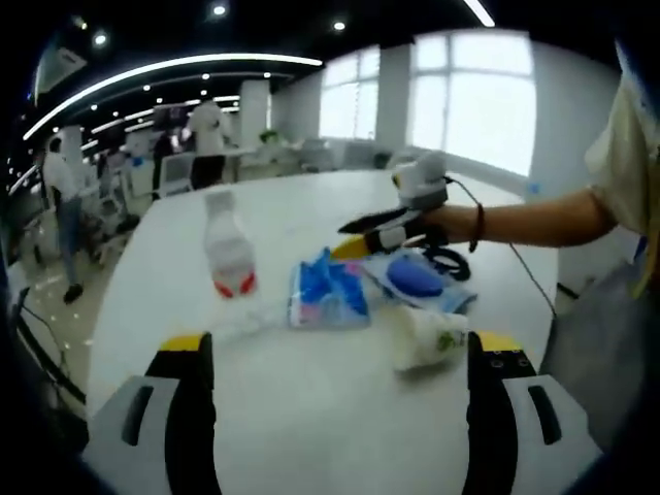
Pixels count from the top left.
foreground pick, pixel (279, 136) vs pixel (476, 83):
pixel (476, 83)
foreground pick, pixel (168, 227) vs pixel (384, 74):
pixel (168, 227)
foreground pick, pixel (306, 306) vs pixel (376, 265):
pixel (306, 306)
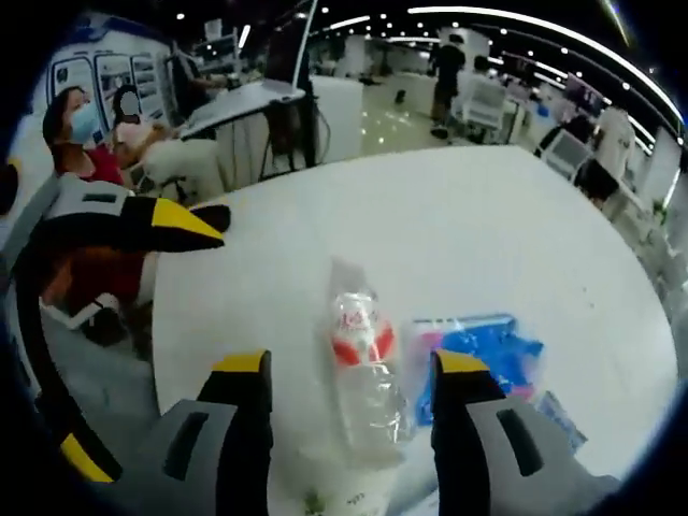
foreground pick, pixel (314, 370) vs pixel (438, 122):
pixel (314, 370)
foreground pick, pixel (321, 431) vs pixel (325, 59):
pixel (321, 431)
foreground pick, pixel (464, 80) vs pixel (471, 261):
pixel (471, 261)
